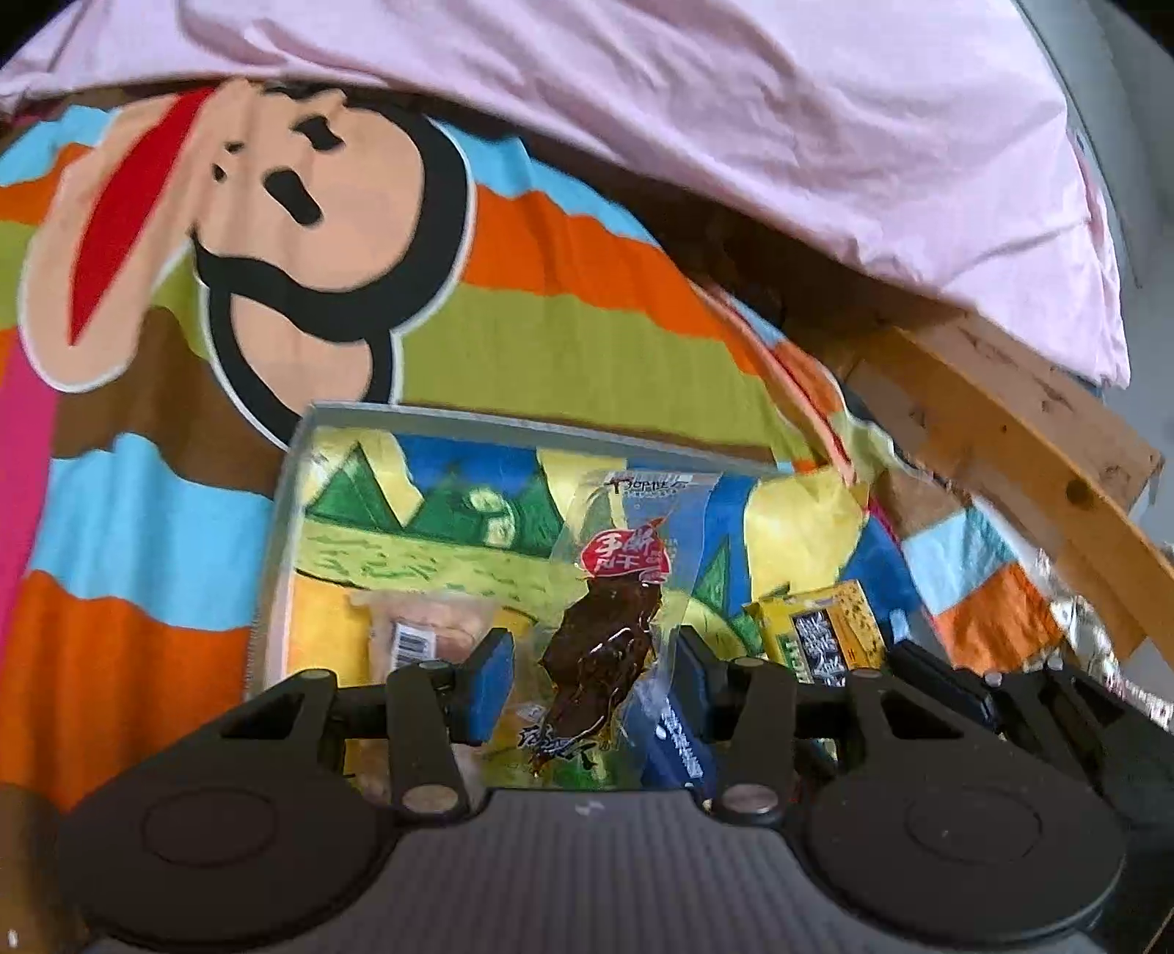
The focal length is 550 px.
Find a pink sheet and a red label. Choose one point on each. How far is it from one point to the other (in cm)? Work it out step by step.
Pink sheet: at (894, 133), depth ≈ 35.5 cm
Red label: at (613, 551), depth ≈ 16.7 cm
Offset across the image ≈ 45.5 cm
Depth offset = 35.5 - 16.7 = 18.8 cm
Total distance = √(offset across the image² + depth offset²) = √(45.5² + 18.8²) = 49.2 cm
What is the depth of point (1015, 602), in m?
0.299
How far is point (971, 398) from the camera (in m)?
0.428
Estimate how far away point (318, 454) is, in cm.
23.2
